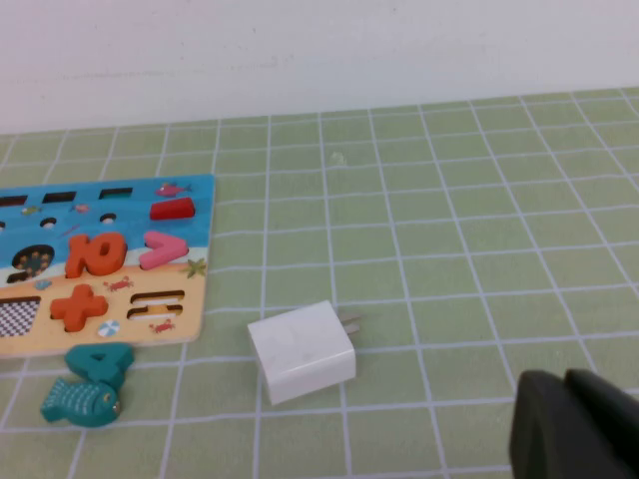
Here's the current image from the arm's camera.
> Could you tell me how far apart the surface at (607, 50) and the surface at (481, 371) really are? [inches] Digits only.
15.8
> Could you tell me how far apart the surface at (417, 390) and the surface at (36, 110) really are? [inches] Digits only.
18.1
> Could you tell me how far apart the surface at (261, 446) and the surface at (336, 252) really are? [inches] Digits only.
6.5
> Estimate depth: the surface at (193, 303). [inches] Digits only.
16.3
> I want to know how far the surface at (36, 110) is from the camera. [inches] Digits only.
23.4
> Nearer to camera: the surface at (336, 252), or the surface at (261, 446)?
surface at (261, 446)
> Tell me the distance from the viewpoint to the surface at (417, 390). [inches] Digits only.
14.4
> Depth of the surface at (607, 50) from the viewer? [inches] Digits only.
23.6
